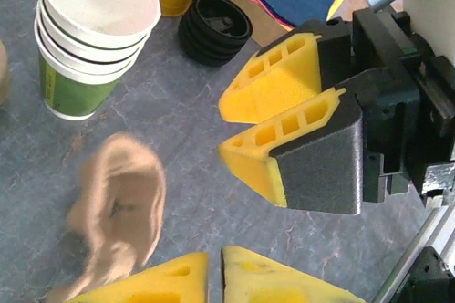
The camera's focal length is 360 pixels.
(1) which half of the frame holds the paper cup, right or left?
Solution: Left.
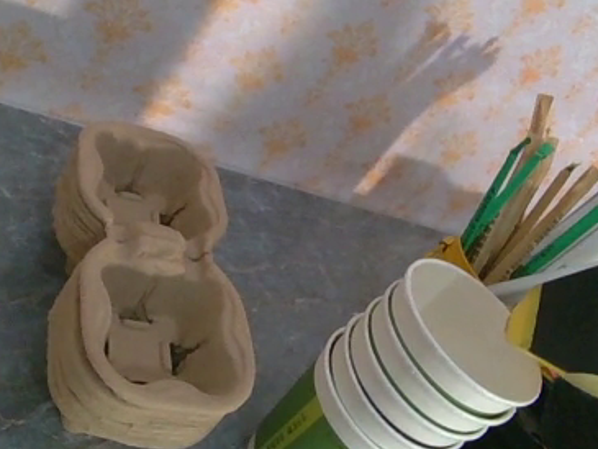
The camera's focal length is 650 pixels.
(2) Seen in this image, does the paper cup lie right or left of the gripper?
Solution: Right.
